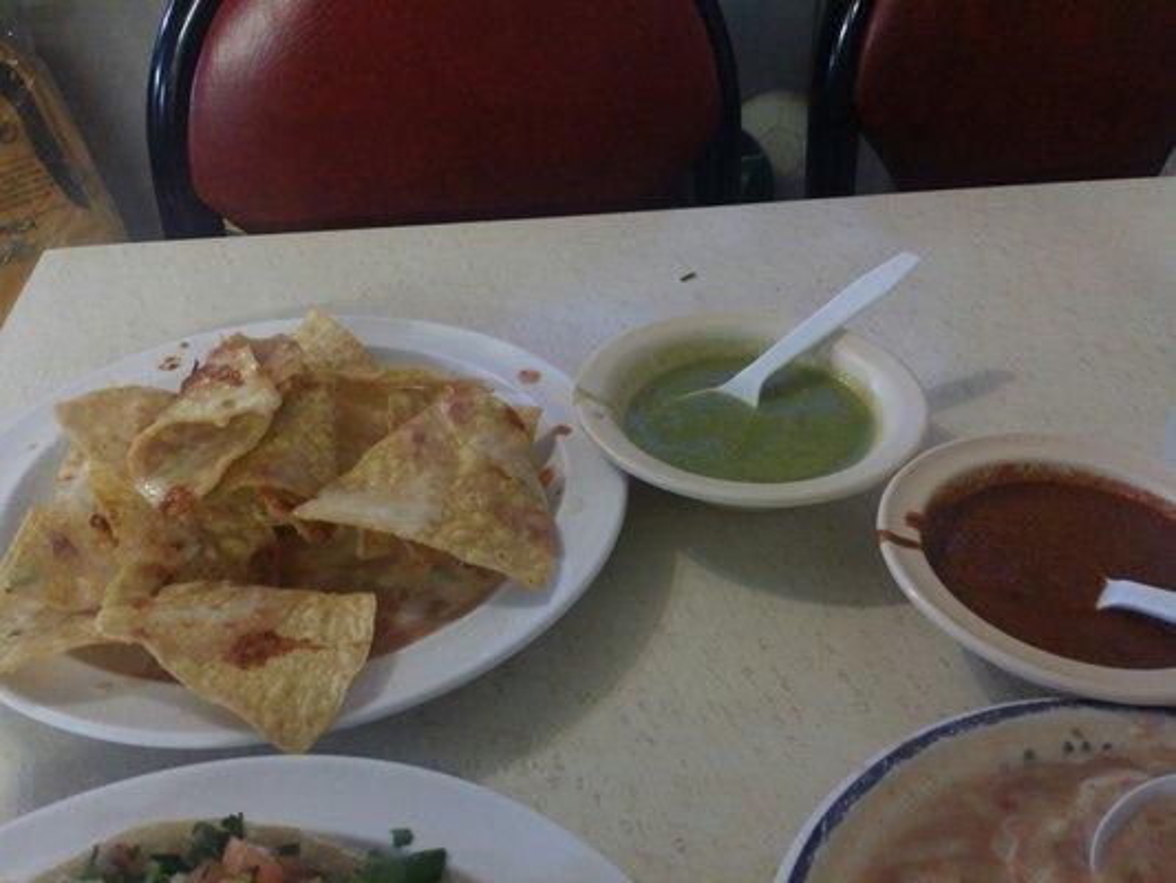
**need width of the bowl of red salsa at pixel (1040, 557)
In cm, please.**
About 10.2 centimeters.

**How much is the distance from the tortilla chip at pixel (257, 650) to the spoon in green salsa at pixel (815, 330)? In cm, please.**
Approximately 24.1 centimeters.

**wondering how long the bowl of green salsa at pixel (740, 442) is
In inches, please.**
around 4.9 inches

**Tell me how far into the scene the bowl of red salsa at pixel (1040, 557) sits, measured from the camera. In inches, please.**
Somewhere near 20.2 inches.

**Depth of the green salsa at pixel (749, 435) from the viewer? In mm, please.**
It's roughly 583 millimeters from the lens.

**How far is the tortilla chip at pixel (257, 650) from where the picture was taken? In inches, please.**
Roughly 19.7 inches from the viewpoint.

